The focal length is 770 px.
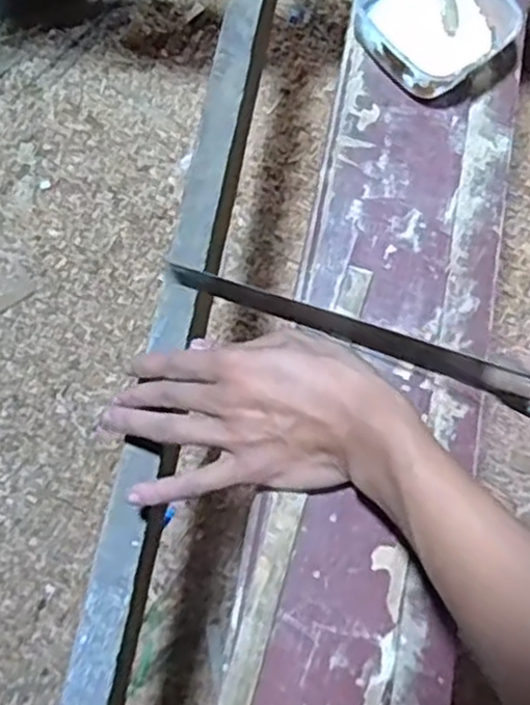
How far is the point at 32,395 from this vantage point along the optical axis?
1.065 metres

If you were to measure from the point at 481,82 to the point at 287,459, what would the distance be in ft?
0.963

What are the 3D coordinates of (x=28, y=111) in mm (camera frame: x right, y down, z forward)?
(-354, -363, 1104)

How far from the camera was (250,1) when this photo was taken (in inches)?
22.01

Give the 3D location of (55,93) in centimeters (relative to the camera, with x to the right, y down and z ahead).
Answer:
(-31.5, -39.1, 110.4)

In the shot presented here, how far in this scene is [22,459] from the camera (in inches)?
41.57

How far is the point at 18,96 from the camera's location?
1.110 metres

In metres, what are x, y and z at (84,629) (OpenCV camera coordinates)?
(-0.108, 0.160, 0.500)

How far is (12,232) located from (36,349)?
0.175 m

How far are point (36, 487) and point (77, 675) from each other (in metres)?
0.585

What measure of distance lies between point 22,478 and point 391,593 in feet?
2.320

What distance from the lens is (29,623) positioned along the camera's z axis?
1026mm

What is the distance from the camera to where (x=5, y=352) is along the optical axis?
1.075 m

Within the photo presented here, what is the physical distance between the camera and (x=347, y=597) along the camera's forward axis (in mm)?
461

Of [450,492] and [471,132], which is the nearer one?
[450,492]

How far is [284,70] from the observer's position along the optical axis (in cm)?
108.7

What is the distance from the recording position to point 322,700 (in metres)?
0.454

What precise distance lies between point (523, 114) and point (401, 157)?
56.7 cm

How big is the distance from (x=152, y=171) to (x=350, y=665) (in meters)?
0.796
